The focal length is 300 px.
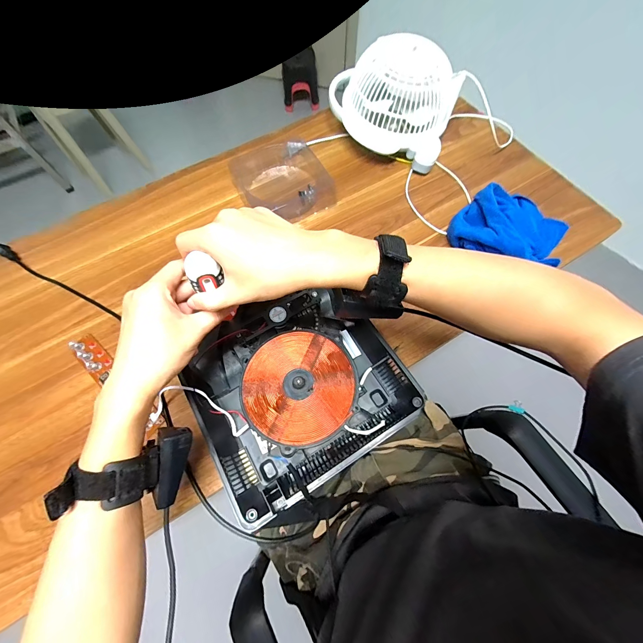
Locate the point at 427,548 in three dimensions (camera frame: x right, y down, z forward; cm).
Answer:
(11.9, 25.5, 33.8)

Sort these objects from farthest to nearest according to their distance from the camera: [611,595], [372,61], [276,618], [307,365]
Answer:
[372,61]
[276,618]
[307,365]
[611,595]

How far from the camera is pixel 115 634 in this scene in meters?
0.23

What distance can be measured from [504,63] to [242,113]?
2016 millimetres

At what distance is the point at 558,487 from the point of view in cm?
47.5

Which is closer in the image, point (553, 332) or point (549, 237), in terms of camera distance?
point (553, 332)

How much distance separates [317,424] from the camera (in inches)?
15.31

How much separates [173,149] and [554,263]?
246.0cm

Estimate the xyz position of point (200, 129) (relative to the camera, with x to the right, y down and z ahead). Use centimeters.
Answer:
(-84.4, -134.5, 210.1)

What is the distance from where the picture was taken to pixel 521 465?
1.662 ft

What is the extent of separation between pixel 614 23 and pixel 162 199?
715 millimetres

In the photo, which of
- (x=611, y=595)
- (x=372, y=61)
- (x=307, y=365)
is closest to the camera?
(x=611, y=595)

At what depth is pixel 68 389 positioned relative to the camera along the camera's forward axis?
47.4cm

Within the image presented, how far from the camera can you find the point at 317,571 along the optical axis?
0.46 m

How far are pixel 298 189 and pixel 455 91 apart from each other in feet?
1.19

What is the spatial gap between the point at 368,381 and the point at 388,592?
23.2 cm

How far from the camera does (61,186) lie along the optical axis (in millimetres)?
1630

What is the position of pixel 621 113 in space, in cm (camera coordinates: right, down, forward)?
(35.2, -24.5, 35.3)

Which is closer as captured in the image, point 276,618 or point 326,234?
point 326,234

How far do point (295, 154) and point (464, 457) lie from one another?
70.1 centimetres

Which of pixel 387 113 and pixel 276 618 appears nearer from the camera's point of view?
pixel 276 618

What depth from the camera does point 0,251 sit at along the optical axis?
553mm

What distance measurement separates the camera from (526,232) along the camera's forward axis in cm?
48.9
